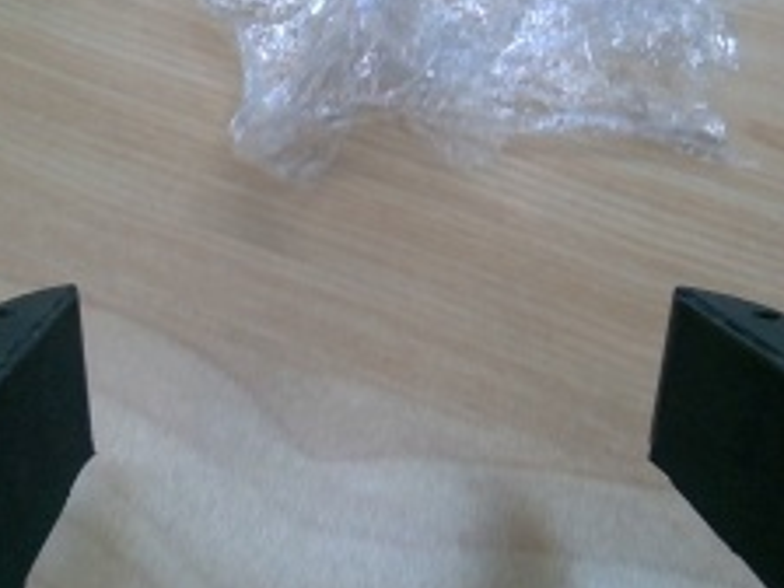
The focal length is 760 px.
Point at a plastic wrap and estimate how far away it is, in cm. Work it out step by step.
Position in the image: (481, 1)
Opposite edges: (229, 22), (726, 22)
Apparent size = 726 - 229 = 497 px
True size ≈ 12.2 cm
Depth = focal length × true size / apparent size = 760 × 12.2 / 497 = 18.7 cm
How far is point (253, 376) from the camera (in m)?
0.130
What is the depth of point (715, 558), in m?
0.119
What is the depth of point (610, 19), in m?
0.182
